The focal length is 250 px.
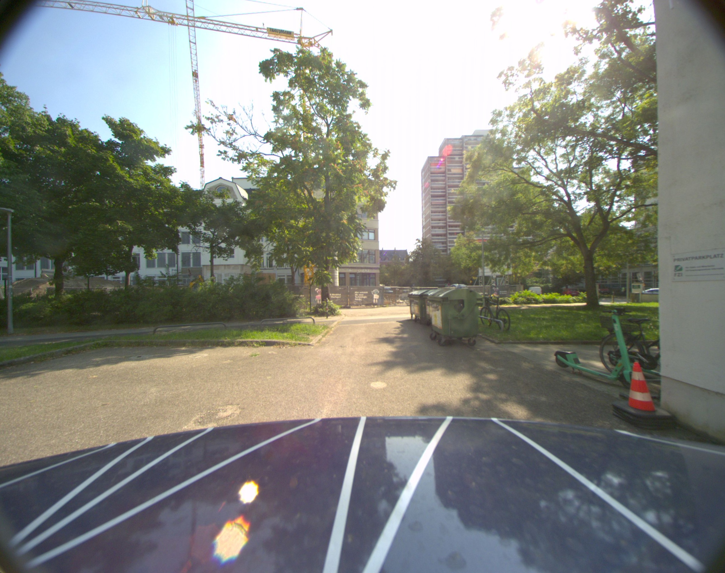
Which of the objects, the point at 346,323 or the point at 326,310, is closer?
the point at 346,323

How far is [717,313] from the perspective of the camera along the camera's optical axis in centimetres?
227

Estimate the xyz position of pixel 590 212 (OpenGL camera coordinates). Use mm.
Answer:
(17264, 5873, -19393)

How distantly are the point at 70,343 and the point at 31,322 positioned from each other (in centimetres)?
508

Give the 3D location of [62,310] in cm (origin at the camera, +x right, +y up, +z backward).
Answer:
(-1309, -90, -1106)

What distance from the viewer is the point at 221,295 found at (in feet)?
41.5

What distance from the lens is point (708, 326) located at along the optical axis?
2333mm

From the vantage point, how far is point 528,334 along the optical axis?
7.31 meters

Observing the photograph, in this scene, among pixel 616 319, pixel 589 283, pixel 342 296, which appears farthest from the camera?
pixel 342 296

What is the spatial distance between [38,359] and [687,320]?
10970mm

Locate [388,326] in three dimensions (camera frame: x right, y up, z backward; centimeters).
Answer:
(103, -158, -1085)

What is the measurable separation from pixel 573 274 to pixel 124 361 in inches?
2396

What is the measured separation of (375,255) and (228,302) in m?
35.3

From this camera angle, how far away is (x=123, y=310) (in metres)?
11.1

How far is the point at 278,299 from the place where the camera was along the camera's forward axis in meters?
13.3

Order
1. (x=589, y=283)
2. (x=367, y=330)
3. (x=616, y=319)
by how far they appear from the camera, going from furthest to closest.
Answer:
(x=589, y=283) > (x=367, y=330) > (x=616, y=319)

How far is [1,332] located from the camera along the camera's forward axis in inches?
408

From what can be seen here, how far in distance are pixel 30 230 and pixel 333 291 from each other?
54.8ft

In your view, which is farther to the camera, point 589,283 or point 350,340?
point 589,283

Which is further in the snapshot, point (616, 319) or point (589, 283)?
point (589, 283)

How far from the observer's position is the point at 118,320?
11368 mm

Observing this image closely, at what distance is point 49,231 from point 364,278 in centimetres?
3590

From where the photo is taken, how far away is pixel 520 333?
767 cm
